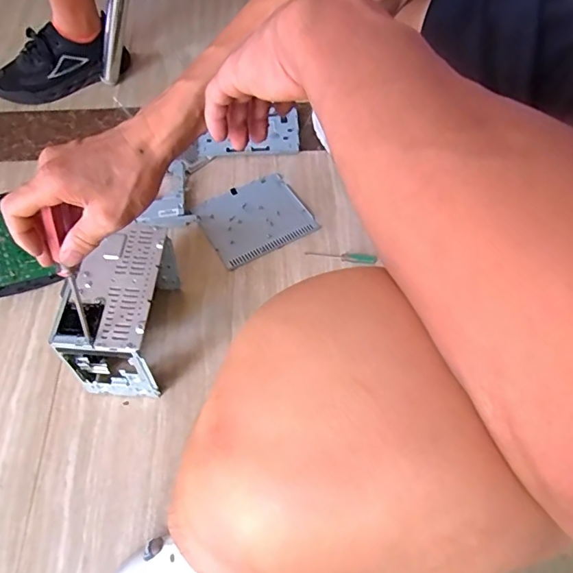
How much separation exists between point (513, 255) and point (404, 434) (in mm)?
54

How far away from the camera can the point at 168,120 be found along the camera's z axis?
1.232 feet

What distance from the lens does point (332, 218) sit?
2.721 feet

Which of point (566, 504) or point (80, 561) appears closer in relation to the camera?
point (566, 504)

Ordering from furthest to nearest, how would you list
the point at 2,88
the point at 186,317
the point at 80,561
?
the point at 2,88 → the point at 186,317 → the point at 80,561

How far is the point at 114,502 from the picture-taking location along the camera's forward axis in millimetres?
579

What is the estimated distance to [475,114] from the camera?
5.69 inches

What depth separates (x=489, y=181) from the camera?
129 mm

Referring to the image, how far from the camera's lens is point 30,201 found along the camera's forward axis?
1.179 ft

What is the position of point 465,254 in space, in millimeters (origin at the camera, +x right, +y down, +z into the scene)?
(49, -9, 129)

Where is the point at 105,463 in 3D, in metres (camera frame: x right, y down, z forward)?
(-0.232, 0.226, 0.606)

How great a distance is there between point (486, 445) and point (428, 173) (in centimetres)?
7.8

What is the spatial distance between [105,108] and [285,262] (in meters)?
0.551

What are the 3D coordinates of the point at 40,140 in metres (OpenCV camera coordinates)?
(-0.476, -0.283, 0.917)

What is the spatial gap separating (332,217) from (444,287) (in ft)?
2.324

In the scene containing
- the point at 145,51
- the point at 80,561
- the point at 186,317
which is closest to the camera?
the point at 80,561

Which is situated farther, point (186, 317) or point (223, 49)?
point (186, 317)

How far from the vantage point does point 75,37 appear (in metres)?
0.957

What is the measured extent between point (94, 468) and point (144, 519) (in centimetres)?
9.4

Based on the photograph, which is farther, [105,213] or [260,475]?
[105,213]

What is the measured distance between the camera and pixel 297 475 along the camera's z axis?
4.83 inches

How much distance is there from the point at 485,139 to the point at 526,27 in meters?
0.330

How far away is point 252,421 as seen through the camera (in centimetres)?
13.0
